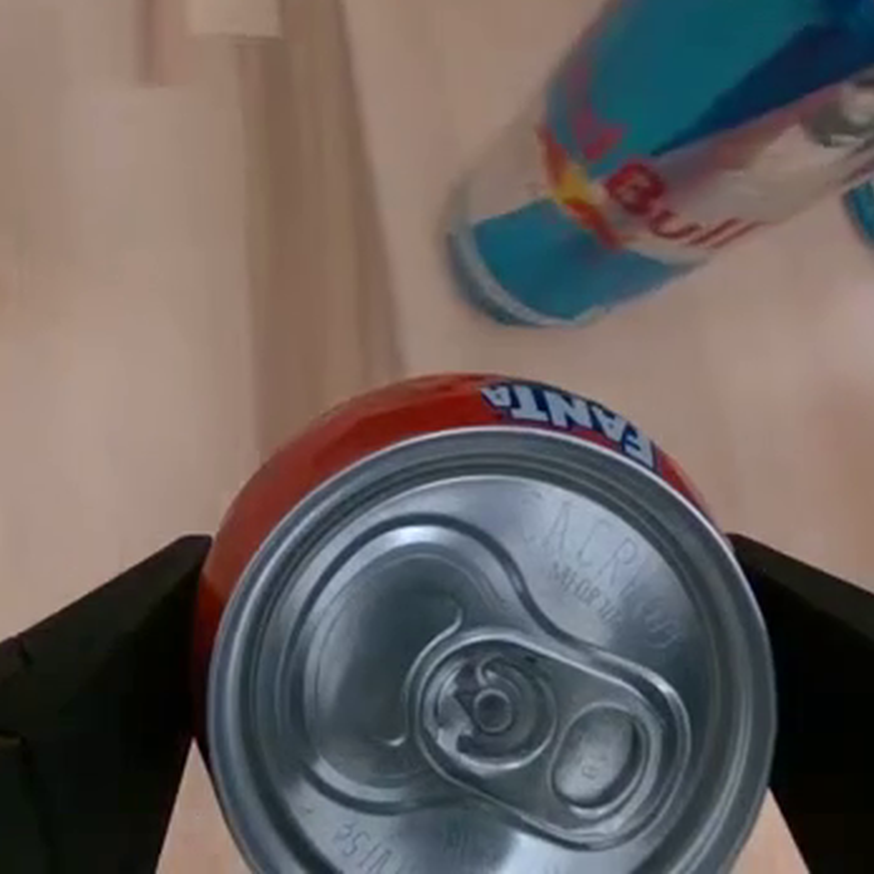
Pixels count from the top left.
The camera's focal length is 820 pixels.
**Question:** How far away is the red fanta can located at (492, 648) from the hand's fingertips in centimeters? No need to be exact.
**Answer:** 3 centimeters

